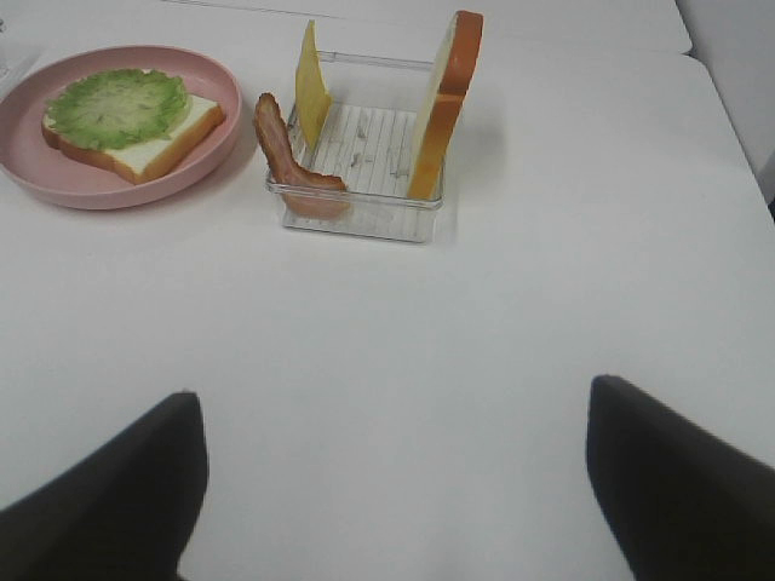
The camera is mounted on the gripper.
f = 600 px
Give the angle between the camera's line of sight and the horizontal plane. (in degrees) 52
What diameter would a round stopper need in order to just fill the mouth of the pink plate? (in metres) 0.197
